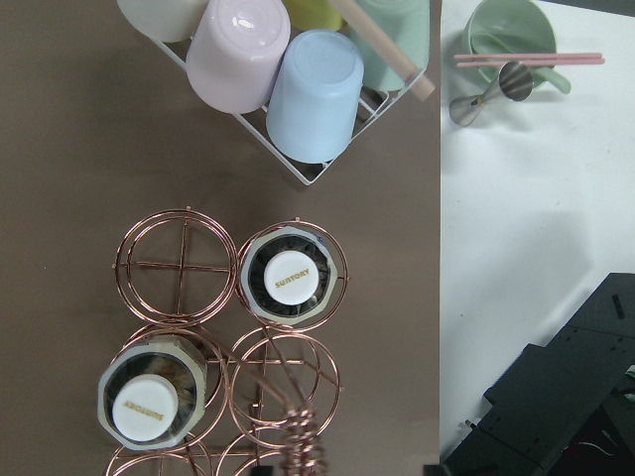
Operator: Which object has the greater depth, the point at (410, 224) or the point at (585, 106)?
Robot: The point at (585, 106).
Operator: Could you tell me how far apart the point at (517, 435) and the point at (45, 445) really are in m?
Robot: About 0.493 metres.
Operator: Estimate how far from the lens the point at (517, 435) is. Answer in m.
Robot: About 0.532 metres.
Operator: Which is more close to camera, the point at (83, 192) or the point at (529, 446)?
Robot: The point at (83, 192).
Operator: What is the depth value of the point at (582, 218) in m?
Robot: About 0.684 metres.
